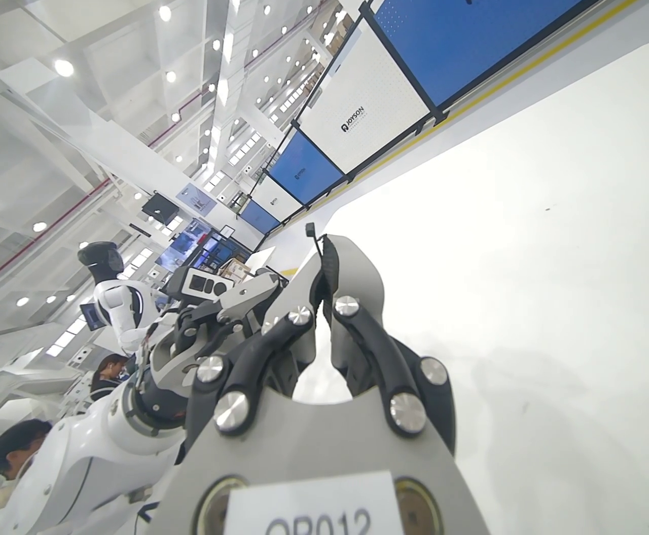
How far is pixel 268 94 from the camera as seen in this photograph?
5317 mm

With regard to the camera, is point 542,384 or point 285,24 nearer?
point 542,384

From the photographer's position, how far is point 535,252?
0.668 feet

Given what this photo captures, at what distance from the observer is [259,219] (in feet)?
15.78

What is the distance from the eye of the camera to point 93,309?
117.7 cm

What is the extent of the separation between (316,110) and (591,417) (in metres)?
2.76

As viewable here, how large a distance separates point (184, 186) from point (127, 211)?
5.346 feet

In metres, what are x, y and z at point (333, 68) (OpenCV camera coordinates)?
(-0.071, -1.598, 1.980)

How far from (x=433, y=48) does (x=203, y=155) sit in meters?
5.54

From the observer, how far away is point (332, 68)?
1.98 m

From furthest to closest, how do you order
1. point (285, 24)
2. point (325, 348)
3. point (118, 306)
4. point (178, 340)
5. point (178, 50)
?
1. point (285, 24)
2. point (178, 50)
3. point (118, 306)
4. point (325, 348)
5. point (178, 340)

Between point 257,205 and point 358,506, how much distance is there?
5004 millimetres

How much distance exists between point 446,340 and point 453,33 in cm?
197.8

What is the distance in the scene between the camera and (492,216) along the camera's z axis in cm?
26.3

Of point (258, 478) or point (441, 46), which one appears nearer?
point (258, 478)

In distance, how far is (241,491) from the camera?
0.05 meters

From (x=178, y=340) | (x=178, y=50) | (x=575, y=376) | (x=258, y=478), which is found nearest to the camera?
(x=258, y=478)

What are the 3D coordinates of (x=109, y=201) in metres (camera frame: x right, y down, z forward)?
(-4.376, -0.929, 4.267)

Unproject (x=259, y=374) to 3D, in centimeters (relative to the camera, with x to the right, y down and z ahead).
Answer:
(-2.5, 3.7, 6.8)

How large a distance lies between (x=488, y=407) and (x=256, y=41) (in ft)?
20.86

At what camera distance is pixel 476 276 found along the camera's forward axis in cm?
23.3

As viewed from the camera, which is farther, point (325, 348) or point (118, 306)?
point (118, 306)

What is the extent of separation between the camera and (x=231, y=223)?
433.7 centimetres
